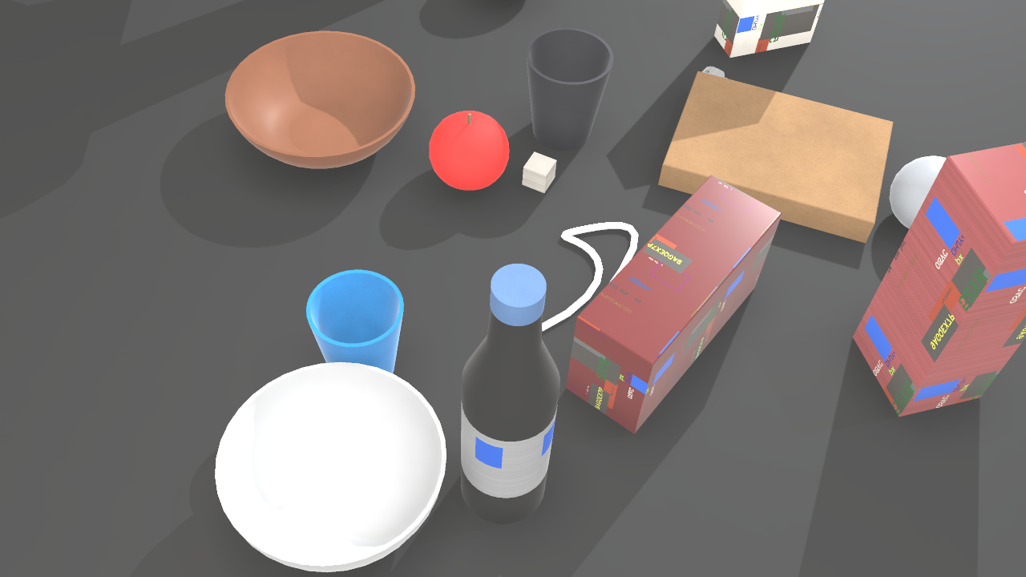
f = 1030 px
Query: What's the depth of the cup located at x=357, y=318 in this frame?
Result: 784 millimetres.
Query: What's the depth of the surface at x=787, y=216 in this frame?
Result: 901 millimetres.
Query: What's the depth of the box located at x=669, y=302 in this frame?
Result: 727 millimetres.
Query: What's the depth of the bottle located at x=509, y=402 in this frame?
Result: 601 millimetres.
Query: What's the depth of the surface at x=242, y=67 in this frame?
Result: 924 millimetres.
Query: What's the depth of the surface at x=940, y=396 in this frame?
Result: 776 millimetres.
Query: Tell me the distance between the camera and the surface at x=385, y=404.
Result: 735 millimetres.
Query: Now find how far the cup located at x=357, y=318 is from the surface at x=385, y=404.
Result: 82 millimetres.
